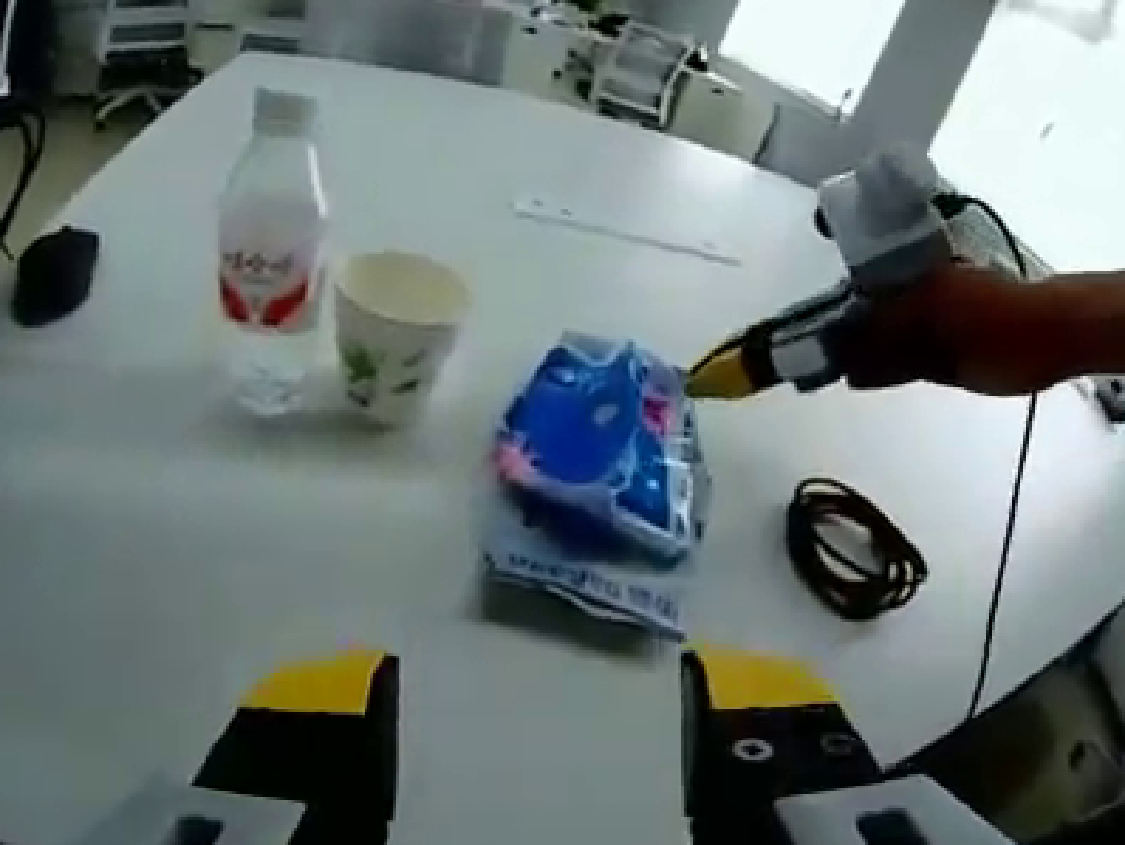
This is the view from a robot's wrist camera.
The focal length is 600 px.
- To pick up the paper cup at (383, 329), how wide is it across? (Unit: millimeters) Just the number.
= 58
